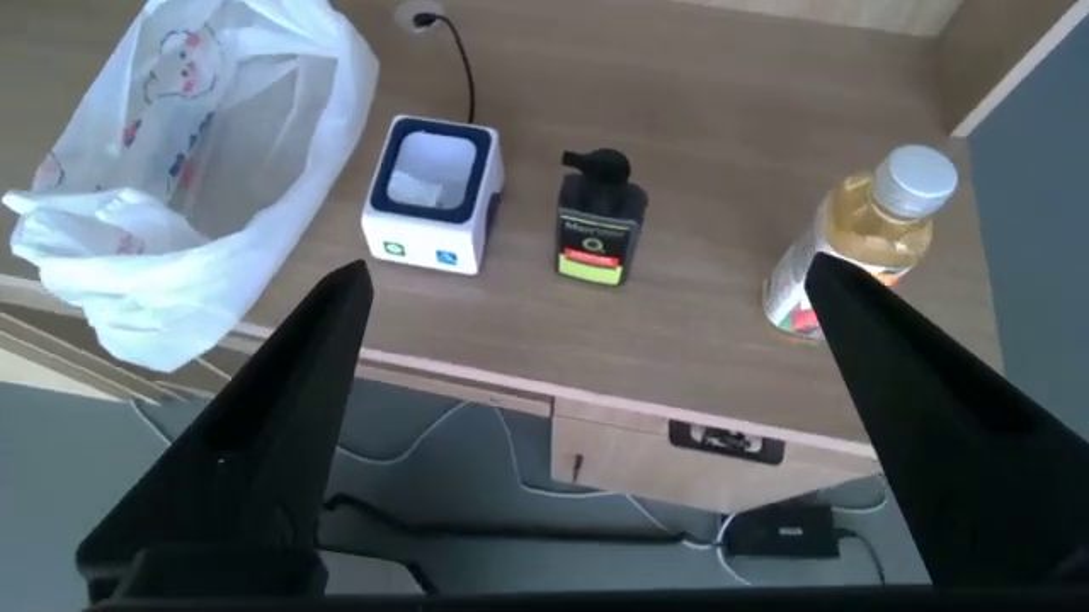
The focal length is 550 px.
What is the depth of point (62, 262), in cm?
36.3
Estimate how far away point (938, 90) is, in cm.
55.5
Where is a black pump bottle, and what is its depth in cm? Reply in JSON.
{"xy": [596, 218], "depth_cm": 38.2}
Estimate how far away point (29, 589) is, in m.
0.94
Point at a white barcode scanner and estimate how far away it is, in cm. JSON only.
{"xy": [434, 192], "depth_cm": 43.2}
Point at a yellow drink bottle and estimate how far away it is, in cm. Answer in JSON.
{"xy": [860, 247], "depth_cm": 33.3}
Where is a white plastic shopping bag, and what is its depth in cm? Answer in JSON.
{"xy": [188, 153], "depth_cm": 49.9}
